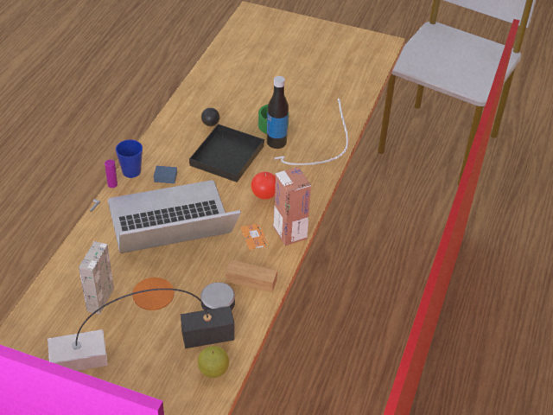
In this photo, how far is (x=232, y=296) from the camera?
2203 mm

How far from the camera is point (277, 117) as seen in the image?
256.5 cm

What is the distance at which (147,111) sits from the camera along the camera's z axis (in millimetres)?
4102

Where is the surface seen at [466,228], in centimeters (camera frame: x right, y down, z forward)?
(76.8, 8.6, 364.0)

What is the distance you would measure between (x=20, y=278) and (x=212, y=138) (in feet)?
3.778

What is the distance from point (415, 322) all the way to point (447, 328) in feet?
4.322

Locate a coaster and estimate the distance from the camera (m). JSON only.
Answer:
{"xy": [153, 296], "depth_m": 2.233}

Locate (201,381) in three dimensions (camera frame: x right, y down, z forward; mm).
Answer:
(-172, 400, 2066)

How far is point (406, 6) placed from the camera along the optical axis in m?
4.801

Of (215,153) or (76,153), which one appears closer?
(215,153)

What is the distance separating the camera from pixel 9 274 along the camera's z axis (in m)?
3.391

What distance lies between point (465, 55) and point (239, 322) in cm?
196.4

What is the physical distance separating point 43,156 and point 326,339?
59.39 inches

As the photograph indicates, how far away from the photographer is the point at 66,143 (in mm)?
3932

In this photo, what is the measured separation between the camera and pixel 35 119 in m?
4.038

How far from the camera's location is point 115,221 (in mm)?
2401

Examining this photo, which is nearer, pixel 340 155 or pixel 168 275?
pixel 168 275

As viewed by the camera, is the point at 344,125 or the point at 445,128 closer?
the point at 344,125
